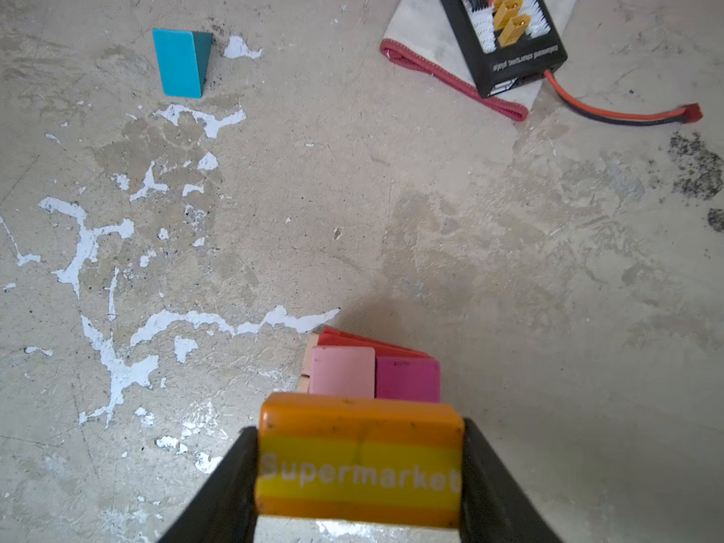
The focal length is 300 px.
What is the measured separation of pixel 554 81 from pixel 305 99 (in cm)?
19.6

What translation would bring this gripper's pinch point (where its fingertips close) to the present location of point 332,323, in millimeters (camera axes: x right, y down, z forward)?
(-16, -16, 119)

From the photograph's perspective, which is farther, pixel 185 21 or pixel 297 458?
pixel 185 21

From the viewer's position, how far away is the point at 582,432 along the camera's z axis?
0.705 feet

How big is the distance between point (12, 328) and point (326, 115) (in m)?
0.261

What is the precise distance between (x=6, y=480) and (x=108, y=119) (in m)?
0.237

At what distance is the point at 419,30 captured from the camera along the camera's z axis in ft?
0.819

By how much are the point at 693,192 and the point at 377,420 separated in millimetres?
327

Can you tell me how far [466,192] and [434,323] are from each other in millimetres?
98

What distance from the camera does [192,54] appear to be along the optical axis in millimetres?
220

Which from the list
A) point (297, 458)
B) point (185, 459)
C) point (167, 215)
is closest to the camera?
point (297, 458)

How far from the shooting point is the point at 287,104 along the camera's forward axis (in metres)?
0.242

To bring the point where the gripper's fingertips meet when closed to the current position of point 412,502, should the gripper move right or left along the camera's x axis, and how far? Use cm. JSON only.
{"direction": "right", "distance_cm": 1.8}

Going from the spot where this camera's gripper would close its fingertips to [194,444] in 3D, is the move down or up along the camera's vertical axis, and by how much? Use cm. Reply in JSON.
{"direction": "down", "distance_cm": 5.4}

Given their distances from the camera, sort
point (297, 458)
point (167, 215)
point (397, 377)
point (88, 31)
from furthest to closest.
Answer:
point (88, 31)
point (167, 215)
point (397, 377)
point (297, 458)

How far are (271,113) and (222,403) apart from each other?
0.669 ft

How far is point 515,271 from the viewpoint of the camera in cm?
23.2

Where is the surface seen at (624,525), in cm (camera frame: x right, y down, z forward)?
(16.9, 15.4, 20.6)

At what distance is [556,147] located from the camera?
0.834 ft

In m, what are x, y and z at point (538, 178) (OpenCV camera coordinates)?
(0.139, -0.068, 0.248)

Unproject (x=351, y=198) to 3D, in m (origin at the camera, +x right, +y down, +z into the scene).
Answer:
(-0.009, -0.052, 0.232)

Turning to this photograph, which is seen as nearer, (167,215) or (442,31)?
(167,215)

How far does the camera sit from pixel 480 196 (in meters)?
0.241

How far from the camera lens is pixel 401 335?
216mm

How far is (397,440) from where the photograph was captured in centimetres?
8.4

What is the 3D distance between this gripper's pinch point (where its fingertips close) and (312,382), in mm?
46

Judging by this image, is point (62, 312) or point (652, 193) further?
point (652, 193)
